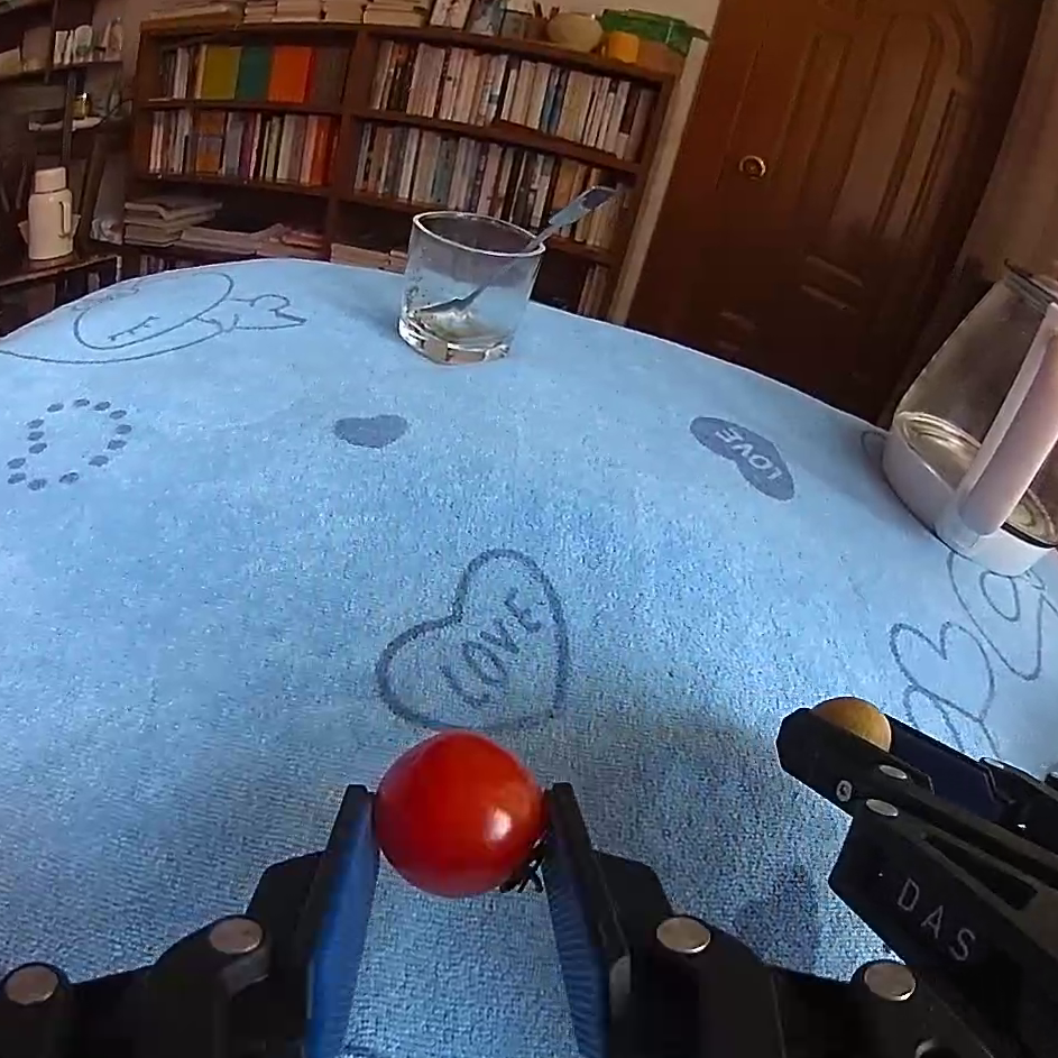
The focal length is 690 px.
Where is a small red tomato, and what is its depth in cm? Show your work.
Position in the image: (458, 828)
Opposite edges: (399, 757), (520, 877)
Apparent size = sqrt((520 - 399)**2 + (877 - 757)**2) = 170 px
True size ~ 2.8 cm
Distance = focal length * true size / apparent size = 690 * 2.8 / 170 = 11.4 cm
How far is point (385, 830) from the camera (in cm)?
10.9
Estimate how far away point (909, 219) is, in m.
1.35
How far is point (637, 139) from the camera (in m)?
1.37
